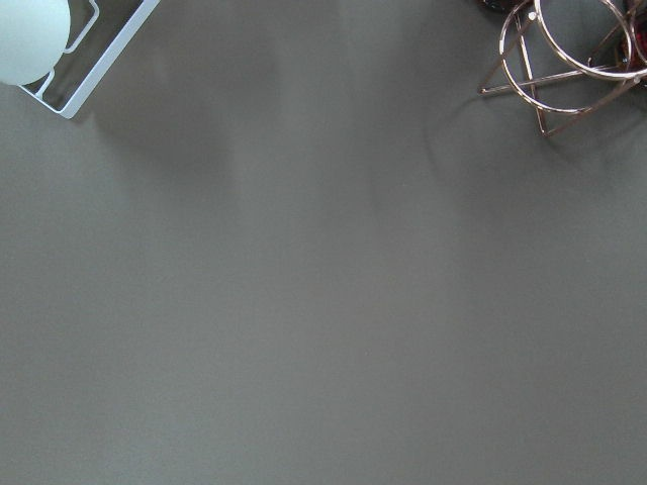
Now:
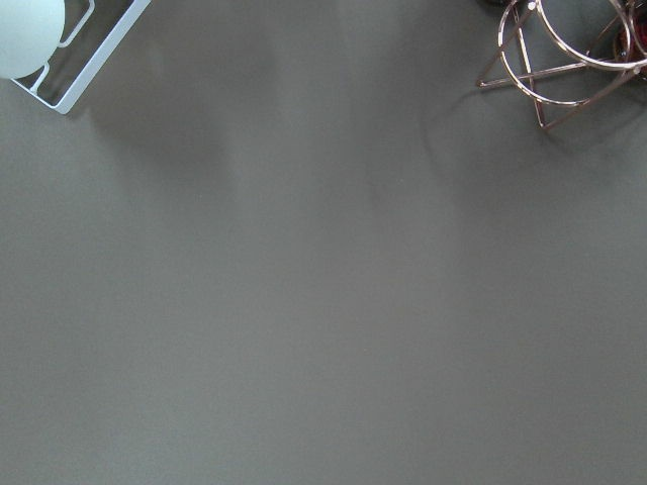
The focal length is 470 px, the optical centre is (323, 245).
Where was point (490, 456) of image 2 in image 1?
[567, 358]
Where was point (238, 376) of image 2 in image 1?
[320, 214]
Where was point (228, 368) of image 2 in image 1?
[312, 204]
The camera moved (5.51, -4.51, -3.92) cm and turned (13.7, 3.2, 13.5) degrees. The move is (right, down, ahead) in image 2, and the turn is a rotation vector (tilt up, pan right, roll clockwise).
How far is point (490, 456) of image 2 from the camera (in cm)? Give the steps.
In image 1: (567, 358)
Lens distortion: small
Corrected for the turn = (567, 358) rotated by (-13.7, -3.2, -13.5) degrees = (585, 417)
Parallax in x = 585 - 490 = 95 px
Pixels from centre = 585 - 323 = 262 px
Depth = (focal length * move right - pixels from centre * move ahead) / parallax = (470 * 5.51 - 262 * (-3.92)) / 95 = (2589.7 - (-1027.04)) / 95 = 3616.74 / 95 = 38.1 cm
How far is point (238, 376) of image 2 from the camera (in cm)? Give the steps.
In image 1: (320, 214)
Lens distortion: small
Corrected for the turn = (320, 214) rotated by (-13.7, -3.2, -13.5) degrees = (300, 331)
Parallax in x = 300 - 238 = 62 px
Pixels from centre = 300 - 323 = -23 px
Depth = (focal length * move right - pixels from centre * move ahead) / parallax = (470 * 5.51 - (-23) * (-3.92)) / 62 = (2589.7 - 90.16) / 62 = 2499.54 / 62 = 40.3 cm
